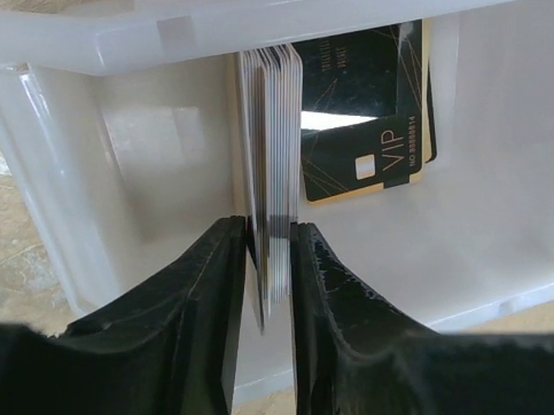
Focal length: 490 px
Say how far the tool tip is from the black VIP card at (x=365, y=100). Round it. 0.07 meters.
